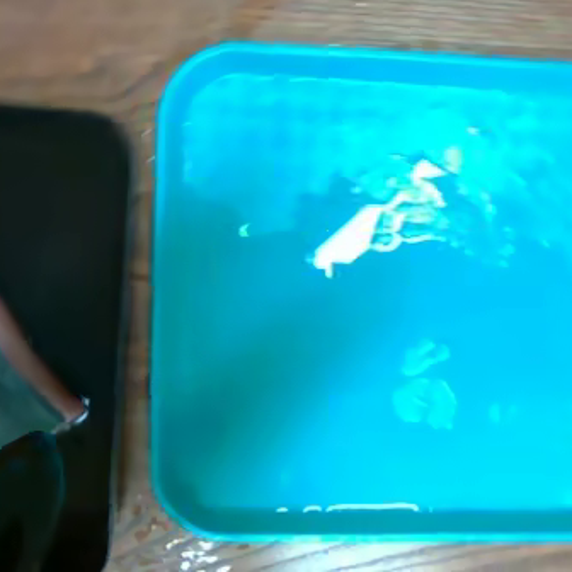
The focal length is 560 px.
Q: Please say whether the blue plate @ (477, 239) lies to the right of the robot's hand.
A: Yep.
Q: What's the approach-axis offset to the blue plate from the fingertips, in cm? Digits only.
A: 25.8
